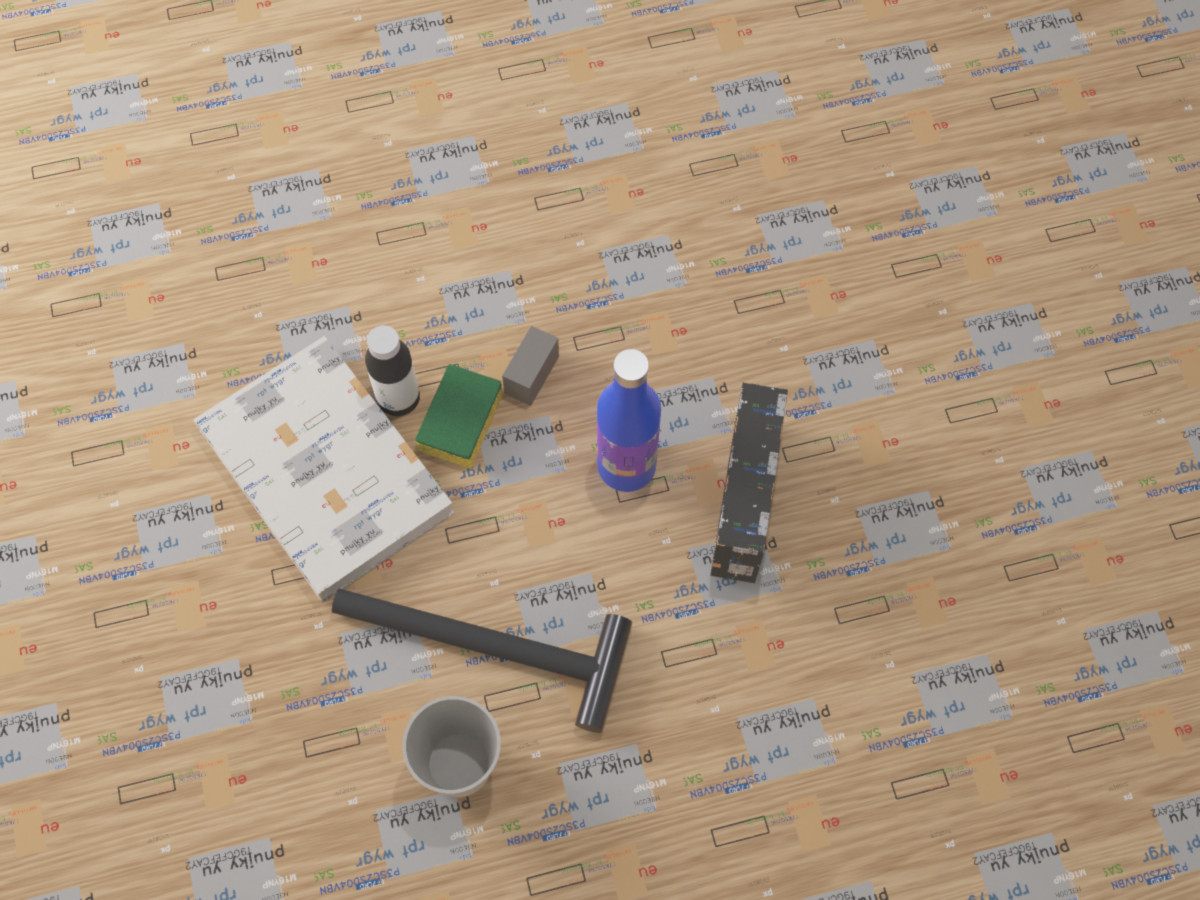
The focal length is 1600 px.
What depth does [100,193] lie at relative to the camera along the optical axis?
1.742 m

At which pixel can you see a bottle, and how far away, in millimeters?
(628, 425), 1468 millimeters

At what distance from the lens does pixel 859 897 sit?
1.454 metres

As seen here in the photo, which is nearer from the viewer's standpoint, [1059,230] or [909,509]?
[909,509]

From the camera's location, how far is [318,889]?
1.456 metres

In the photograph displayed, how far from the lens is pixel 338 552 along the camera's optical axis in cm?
155.3

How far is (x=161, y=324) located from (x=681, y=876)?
2.554 ft

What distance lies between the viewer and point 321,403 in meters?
1.614

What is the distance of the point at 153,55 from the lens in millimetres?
1812

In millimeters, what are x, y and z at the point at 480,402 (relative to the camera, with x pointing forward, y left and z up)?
(1613, 120, 48)

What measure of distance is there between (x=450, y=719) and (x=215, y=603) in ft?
0.890

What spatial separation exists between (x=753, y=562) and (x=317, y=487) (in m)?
0.435

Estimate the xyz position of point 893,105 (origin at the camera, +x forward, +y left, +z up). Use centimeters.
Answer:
(178.7, -32.8, 38.5)

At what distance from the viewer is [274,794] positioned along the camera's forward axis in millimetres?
1490

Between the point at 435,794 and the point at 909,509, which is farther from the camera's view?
the point at 909,509

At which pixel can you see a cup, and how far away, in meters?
(452, 745), 1.504 meters

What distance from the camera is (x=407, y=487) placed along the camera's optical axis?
5.180ft

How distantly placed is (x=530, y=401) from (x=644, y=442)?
0.590 feet

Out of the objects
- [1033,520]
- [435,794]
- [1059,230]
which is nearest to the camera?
[435,794]
